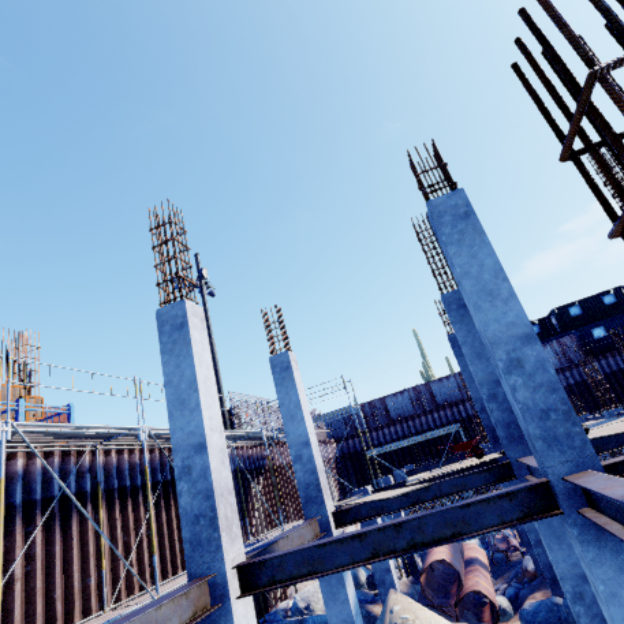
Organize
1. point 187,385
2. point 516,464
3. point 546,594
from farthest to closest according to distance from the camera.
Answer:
point 546,594 → point 516,464 → point 187,385

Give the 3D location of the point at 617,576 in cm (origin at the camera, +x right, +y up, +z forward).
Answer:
(334, -287, 494)

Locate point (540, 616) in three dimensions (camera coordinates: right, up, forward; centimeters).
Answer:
(641, -847, 1283)

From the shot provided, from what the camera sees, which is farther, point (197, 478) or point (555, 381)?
point (197, 478)

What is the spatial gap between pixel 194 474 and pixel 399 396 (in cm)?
3238

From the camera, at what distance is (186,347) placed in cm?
744

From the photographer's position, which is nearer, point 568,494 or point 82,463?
point 568,494

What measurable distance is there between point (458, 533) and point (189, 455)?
3.96 m

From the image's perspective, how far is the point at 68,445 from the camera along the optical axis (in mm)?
11875

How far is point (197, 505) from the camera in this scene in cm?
667

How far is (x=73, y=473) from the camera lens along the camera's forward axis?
458 inches

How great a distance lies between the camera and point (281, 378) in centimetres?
1213

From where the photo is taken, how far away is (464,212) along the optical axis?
256 inches

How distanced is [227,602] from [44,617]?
662 centimetres

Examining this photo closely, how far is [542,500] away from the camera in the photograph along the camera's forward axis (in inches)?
219

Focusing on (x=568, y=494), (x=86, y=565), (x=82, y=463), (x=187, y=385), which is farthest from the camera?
(x=82, y=463)

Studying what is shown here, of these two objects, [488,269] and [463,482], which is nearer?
[488,269]

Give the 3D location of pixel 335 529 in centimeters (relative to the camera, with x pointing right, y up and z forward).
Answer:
(57, -512, 1086)

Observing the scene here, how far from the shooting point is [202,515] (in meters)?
6.60

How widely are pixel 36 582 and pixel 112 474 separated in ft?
10.5

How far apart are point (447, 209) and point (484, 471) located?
665cm

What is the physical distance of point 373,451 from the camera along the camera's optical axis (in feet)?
61.6

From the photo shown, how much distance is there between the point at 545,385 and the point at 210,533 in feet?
16.4
